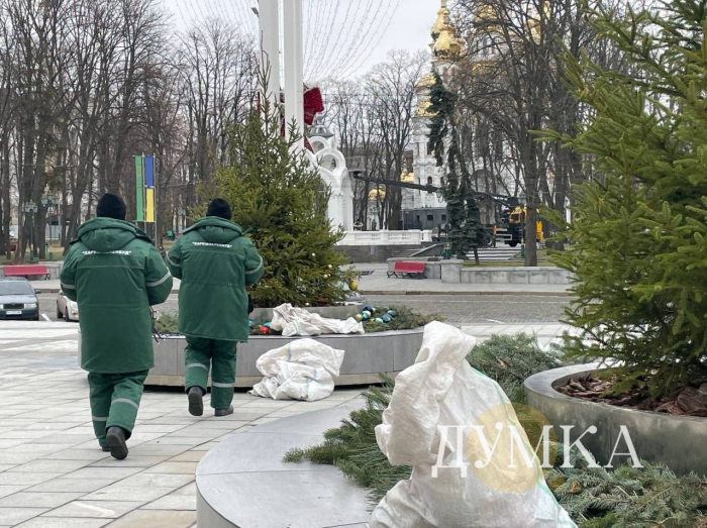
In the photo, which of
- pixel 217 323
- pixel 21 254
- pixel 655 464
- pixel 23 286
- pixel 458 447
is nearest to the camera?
pixel 458 447

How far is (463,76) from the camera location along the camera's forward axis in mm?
37906

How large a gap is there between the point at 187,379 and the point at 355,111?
7165cm

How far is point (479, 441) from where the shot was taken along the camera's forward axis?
339 centimetres

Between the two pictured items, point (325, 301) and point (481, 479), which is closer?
point (481, 479)

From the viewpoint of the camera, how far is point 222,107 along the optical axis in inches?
2394

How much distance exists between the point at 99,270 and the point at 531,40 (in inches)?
1187

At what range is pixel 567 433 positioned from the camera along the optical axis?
4.72 meters

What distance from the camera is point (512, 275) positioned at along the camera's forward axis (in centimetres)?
3375

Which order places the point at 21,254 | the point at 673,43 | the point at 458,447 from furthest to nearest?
the point at 21,254 → the point at 673,43 → the point at 458,447

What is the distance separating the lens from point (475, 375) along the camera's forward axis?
11.6 feet

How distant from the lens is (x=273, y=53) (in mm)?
13945

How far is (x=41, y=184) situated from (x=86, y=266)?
4728 cm

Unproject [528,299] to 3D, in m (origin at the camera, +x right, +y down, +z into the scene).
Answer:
(5.05, 1.02, 28.27)

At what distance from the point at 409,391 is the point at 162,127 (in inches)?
1956

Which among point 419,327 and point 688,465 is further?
point 419,327

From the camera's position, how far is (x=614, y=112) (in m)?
4.70

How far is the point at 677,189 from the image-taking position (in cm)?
463

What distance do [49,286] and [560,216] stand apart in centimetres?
3624

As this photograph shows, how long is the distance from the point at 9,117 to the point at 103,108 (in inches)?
184

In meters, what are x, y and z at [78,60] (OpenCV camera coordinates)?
(-14.25, -10.57, 50.81)

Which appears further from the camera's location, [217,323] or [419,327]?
[419,327]

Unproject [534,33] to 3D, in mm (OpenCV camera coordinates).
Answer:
(7408, -9410, 40094)
